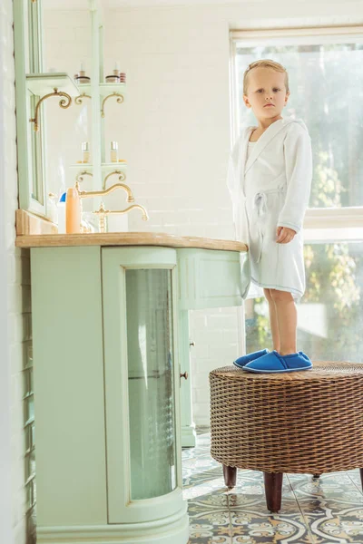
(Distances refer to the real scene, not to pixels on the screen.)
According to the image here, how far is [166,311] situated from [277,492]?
28.8 inches

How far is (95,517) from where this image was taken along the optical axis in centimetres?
180

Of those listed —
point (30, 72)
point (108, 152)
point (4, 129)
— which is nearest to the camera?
point (4, 129)

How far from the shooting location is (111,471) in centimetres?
181

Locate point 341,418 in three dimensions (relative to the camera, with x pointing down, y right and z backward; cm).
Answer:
(47, 51, -223)

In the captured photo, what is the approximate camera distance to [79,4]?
2867 millimetres

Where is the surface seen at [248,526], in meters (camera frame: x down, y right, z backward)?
(0.76, 0.20, -2.06)

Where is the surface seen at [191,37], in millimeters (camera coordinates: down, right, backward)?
(-1254, 51, -3713)

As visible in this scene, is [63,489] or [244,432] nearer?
[63,489]

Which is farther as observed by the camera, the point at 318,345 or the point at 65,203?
the point at 318,345

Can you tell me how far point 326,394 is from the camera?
2.20m

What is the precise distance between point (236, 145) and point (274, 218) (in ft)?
1.38

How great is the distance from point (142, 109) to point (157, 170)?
335 mm

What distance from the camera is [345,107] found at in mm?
3832

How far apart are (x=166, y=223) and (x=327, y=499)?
177 cm

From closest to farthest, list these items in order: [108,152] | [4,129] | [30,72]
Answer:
[4,129]
[30,72]
[108,152]

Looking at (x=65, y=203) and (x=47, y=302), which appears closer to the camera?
(x=47, y=302)

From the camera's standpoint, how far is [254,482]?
102 inches

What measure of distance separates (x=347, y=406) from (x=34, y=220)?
115 centimetres

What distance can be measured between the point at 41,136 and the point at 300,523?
1454 mm

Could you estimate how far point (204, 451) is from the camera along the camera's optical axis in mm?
3129

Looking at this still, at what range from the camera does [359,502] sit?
7.48ft

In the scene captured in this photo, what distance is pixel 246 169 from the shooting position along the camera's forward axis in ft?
8.18
